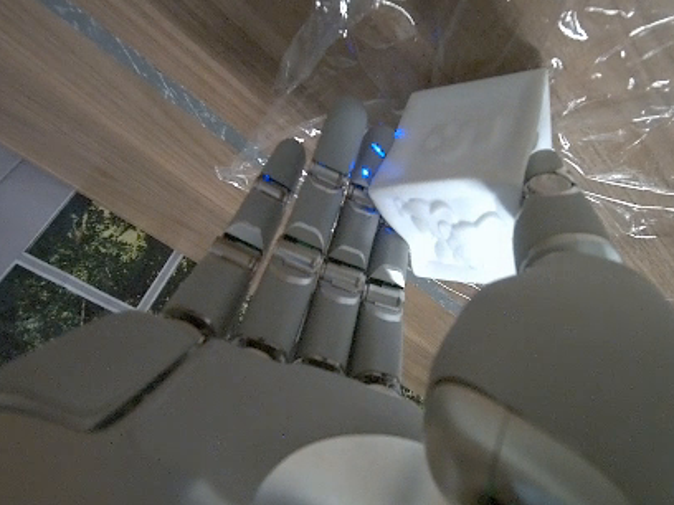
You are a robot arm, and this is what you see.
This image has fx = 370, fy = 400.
Tell me if pixel (248, 81) is farther away than pixel (169, 213). True or false? false
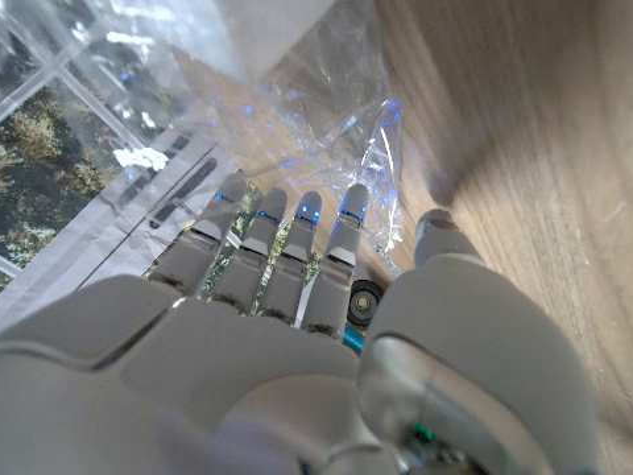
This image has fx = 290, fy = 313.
Tell me if pixel (102, 180) is farther away than pixel (576, 124). True or false? true
